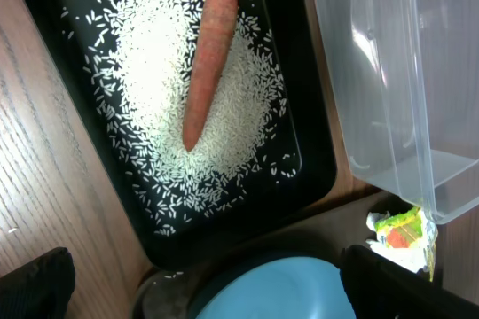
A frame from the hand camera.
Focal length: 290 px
(1) how far should the hand go to the side and up or down to be in front of the carrot @ (x=217, y=25)
A) right by 10 mm, up by 68 mm
B) right by 10 mm, down by 68 mm
Solution: A)
(2) How far ahead of the fingertips is the carrot @ (x=217, y=25), measured along the gripper's pointing direction?
A) 37 mm
B) 78 mm
C) 167 mm
Solution: C)
